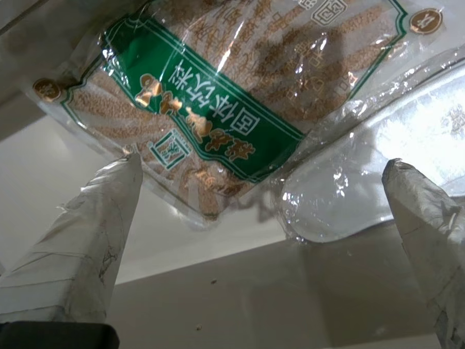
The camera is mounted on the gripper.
- How wide is the green label near (x=238, y=135) where the fingers would close on it? Use cm.
- ~5.4 cm.
- camera to the green label near (x=238, y=135) distance pls
Use cm.
- ~27.1 cm.
- What is the real-world size of the green label near (x=238, y=135) at its longest? Use cm.
- ~17.5 cm.
